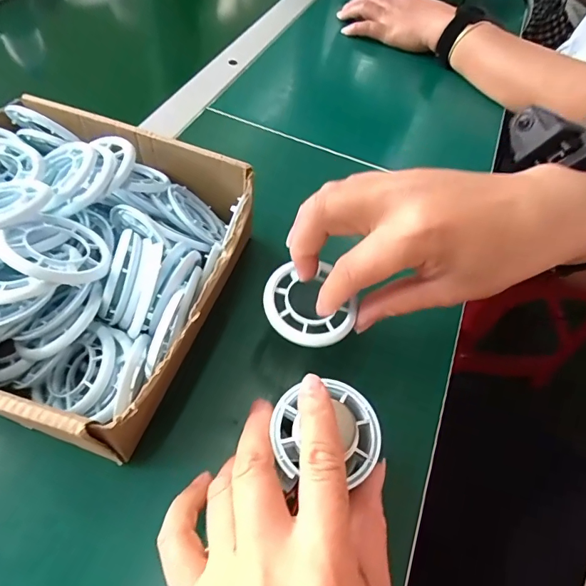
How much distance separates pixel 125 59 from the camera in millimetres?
898

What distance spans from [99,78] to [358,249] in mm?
930

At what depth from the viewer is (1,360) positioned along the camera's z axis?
245 millimetres

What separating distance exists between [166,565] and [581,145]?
1.040ft

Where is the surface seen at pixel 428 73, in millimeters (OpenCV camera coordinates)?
(178, -288, 545)

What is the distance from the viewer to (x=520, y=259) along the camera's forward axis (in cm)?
21.4

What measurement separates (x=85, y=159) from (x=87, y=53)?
30.24 inches

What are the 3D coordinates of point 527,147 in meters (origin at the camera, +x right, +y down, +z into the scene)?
(0.146, -0.091, 0.261)

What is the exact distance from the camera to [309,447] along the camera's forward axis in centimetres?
18.8

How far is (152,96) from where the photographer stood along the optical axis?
0.992 m

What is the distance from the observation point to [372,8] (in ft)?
1.814

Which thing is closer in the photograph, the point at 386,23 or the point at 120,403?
the point at 120,403

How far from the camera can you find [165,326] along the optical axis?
9.02 inches

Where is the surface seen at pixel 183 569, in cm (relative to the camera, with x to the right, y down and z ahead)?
(-4.7, 11.9, 18.4)

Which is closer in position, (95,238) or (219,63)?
(95,238)

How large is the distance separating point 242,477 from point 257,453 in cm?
1.2

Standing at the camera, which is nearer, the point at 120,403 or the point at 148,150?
the point at 120,403

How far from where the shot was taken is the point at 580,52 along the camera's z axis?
561 mm

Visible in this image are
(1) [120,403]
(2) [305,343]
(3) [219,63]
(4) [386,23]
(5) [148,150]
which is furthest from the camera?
(3) [219,63]

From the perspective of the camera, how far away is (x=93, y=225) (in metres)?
0.282

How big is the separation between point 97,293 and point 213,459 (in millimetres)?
127

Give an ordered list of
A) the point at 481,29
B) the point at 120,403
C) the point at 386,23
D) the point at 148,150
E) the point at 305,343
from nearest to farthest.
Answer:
the point at 120,403
the point at 305,343
the point at 148,150
the point at 481,29
the point at 386,23
